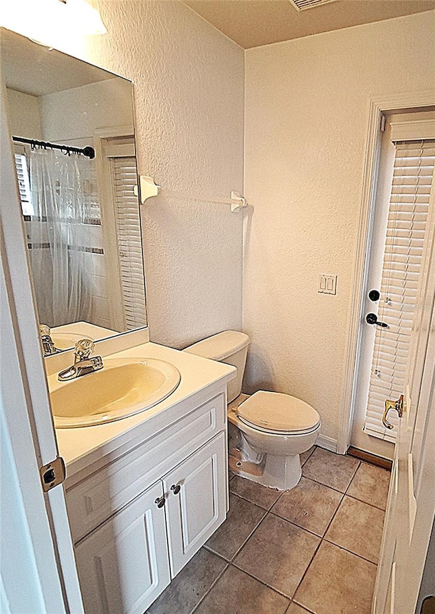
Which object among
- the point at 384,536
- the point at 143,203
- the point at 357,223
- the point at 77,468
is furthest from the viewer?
the point at 357,223

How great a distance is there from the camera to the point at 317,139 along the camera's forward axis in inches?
77.7

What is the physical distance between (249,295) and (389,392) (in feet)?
3.27

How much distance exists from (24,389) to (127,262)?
110 cm

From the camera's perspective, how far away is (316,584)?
4.86 ft

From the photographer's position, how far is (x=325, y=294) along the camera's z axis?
2125 mm

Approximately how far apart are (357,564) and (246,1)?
96.6 inches

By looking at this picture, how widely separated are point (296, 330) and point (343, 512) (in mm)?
992

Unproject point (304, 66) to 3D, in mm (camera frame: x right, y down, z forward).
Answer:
(455, -1256, 1926)

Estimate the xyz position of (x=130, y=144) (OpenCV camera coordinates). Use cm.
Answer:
(-36, -68, 153)

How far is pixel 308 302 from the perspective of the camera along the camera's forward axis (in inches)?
86.6

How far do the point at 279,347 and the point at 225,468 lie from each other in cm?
97

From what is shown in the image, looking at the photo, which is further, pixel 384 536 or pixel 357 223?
pixel 357 223

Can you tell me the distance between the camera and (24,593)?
64cm

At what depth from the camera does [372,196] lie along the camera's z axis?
1888 mm

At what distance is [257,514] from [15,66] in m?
2.08

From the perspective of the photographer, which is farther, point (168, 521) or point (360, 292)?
point (360, 292)

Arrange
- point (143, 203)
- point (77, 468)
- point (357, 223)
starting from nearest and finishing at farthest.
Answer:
1. point (77, 468)
2. point (143, 203)
3. point (357, 223)

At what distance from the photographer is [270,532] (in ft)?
5.66

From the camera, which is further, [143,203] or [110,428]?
[143,203]

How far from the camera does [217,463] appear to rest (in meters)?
1.50

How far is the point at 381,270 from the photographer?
201cm

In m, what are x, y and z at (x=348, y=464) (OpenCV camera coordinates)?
(0.77, 0.93, 2.18)
